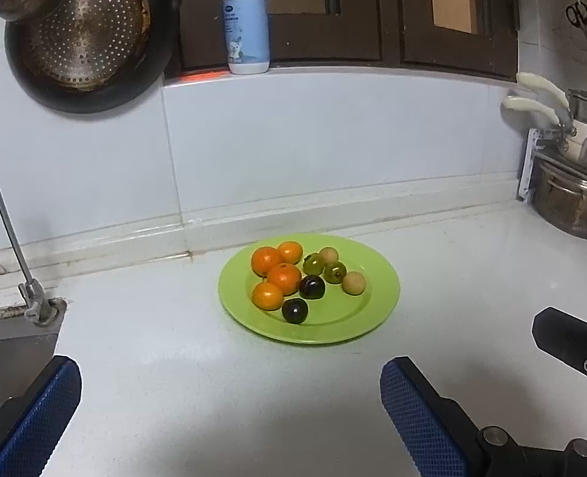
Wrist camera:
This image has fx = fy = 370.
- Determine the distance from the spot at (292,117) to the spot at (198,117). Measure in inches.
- 5.3 inches
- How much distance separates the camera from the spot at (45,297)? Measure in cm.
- 40.6 centimeters
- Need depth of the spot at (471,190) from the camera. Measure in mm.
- 666 millimeters
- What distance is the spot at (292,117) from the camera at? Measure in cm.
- 50.4 centimeters
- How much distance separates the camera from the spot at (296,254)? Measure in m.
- 0.479 meters
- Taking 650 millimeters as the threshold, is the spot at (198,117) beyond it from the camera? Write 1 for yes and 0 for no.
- 0
